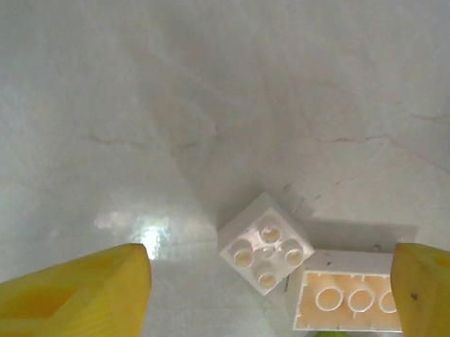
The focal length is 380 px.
### The small white lego located at <266, 242> doesn't move. Which way, right or left, does the cream lego located at <349, 300> need to travel in the image to reach it? Format: JSON
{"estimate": "left"}

### Toward the small white lego located at <266, 242>, does the cream lego located at <349, 300> need to move up or down in the image? Format: JSON
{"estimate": "up"}

### Picture the gripper moving 10 cm forward the way it points: would its fingertips end up short of the small white lego located at <266, 242>? Format: JSON
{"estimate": false}

